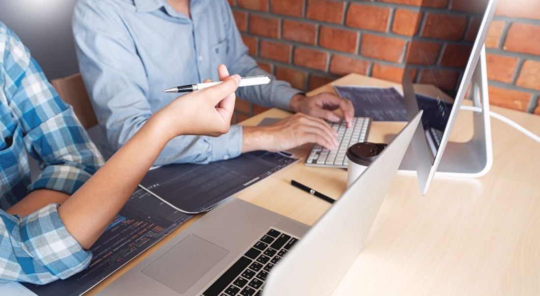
I'd like to know the distance between the printed document on desk @ (x=394, y=105) and the monitor stand @ (x=471, y=149). Answer in inches. Roughly is fine. Format: JSON Answer: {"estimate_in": 10}
Looking at this photo, what's the depth of the printed document on desk @ (x=394, y=105)? Answer in inches. Roughly is fine. Format: JSON Answer: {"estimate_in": 47}
Set the gripper width for the monitor stand: how wide is it? Answer in inches. Roughly is fine. Format: JSON Answer: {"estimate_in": 6}
which of the monitor stand and the white paper cup does the camera see from farther away
Format: JSON Answer: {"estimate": "monitor stand"}
